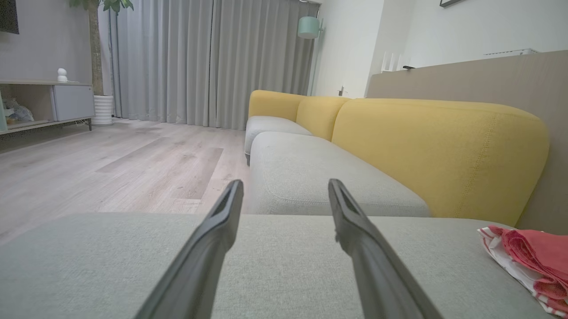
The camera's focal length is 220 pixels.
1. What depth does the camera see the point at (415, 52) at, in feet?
Roughly 5.4 feet.
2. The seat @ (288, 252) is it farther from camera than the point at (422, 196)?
no
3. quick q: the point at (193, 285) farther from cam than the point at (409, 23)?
no
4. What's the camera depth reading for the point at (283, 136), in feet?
Its depth is about 4.4 feet.
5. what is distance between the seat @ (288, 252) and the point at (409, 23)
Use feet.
About 7.1 feet.
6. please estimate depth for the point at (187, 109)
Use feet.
Around 11.0 feet.
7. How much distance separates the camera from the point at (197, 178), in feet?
4.8 feet, roughly.
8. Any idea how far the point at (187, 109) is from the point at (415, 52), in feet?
About 10.0 feet.
